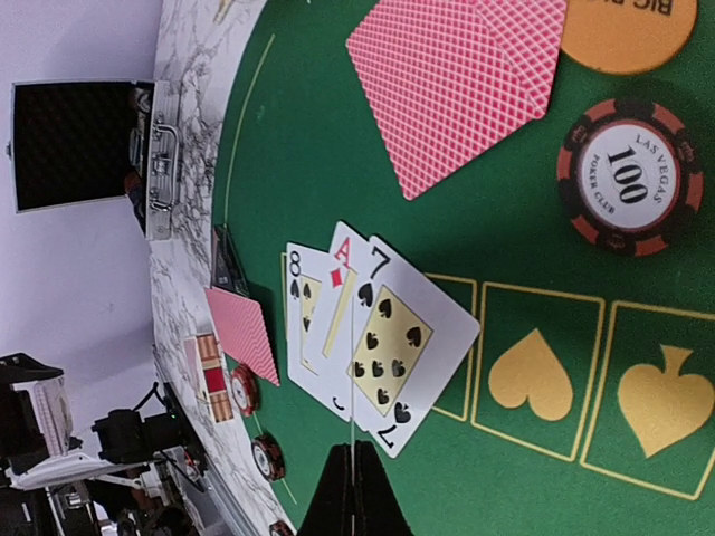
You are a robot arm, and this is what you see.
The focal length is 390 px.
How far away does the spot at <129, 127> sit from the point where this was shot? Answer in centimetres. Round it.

55 cm.

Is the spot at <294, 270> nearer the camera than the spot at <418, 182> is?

No.

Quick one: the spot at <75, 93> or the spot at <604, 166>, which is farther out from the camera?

The spot at <75, 93>.

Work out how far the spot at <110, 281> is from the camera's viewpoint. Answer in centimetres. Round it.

65 cm.

